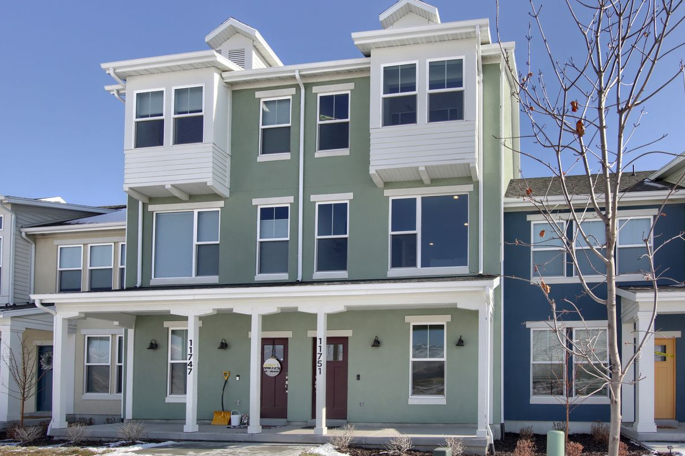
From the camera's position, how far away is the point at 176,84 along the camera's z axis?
19.5 metres

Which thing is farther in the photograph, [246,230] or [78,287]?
[78,287]

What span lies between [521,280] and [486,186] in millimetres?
2501

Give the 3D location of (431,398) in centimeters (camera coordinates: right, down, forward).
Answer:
(208, 395, 1767)

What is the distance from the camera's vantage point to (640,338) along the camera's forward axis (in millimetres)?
17088

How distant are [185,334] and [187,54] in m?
7.22

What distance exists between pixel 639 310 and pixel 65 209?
17789 mm

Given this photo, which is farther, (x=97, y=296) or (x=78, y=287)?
(x=78, y=287)

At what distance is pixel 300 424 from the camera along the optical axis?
18.3m

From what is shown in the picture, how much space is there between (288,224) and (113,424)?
7023mm

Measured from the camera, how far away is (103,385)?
22449mm

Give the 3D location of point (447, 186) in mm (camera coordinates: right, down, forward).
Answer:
(2502, -996, 18130)

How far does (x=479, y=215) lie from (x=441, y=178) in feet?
4.26

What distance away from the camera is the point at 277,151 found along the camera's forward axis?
19560 mm

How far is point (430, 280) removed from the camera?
1665 cm

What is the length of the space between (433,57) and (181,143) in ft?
21.8

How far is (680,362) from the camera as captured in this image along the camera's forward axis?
1776 centimetres

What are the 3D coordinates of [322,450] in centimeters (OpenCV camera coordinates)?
(-40, 434, 1482)

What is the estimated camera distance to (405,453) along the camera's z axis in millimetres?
14645

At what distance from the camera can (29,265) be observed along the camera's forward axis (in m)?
23.7

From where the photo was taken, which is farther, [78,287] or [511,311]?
[78,287]
